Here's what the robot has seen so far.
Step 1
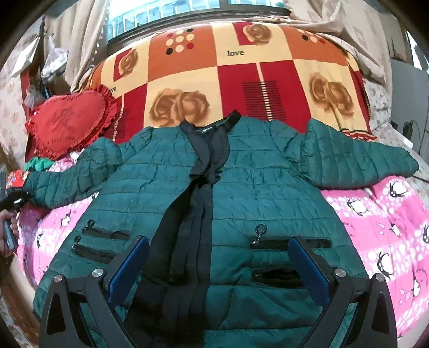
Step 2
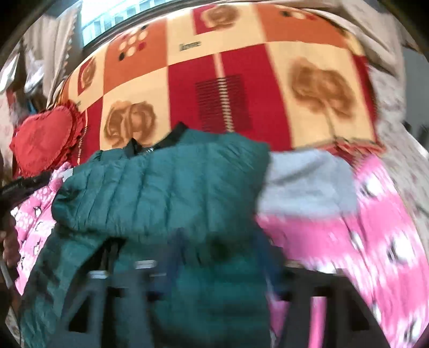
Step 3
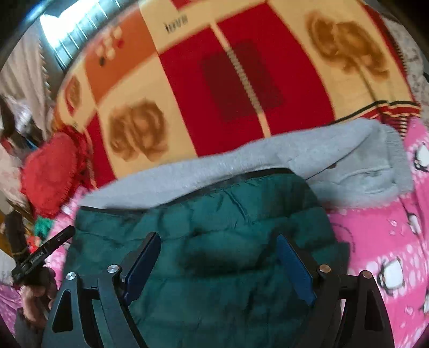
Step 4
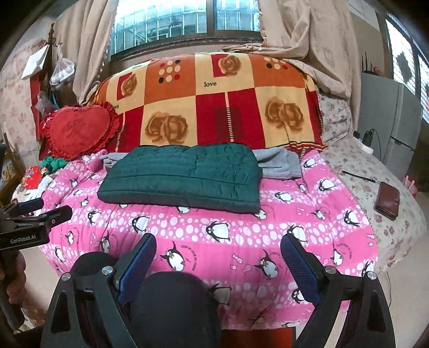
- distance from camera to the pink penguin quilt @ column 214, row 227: 363 millimeters
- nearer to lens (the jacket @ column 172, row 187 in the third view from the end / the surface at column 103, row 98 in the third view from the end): the jacket @ column 172, row 187 in the third view from the end
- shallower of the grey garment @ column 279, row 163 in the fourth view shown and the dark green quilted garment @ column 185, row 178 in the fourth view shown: the dark green quilted garment
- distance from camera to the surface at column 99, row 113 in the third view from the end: 421 millimeters
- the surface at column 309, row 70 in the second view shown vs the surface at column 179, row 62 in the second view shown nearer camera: the surface at column 309, row 70 in the second view shown
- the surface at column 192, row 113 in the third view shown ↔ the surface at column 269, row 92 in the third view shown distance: 147 millimeters
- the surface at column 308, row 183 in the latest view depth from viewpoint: 491 millimeters
